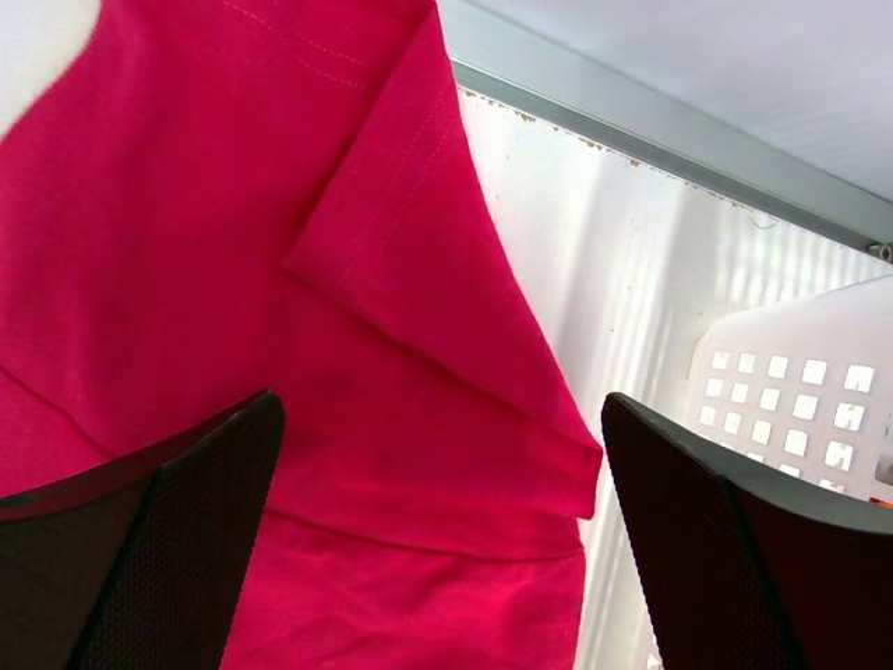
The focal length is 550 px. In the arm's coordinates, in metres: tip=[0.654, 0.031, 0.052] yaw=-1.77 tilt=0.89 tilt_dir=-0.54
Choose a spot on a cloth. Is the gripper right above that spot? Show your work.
Cloth: pixel (243, 210)
Going straight down, the gripper lands at: (409, 387)
Offset right in the image ≈ -0.048 m
Offset up in the image ≈ 0.051 m
Image right, in the arm's axes = (cos(yaw), sin(yaw)) = (cos(-1.77), sin(-1.77)) = (-0.198, -0.980)
Image up, in the arm's axes = (-sin(yaw), cos(yaw)) = (0.980, -0.198)
Move = offset right × image right + offset up × image up = -0.048 × (-0.198, -0.980) + 0.051 × (0.980, -0.198) = (0.059, 0.037) m
Target = tip + move = (0.654, 0.031) + (0.059, 0.037) = (0.713, 0.068) m
Distance to move = √(0.059² + 0.037²) = 0.070 m
Lined up (within 0.02 m)? 0.070 ≥ 0.02, so no
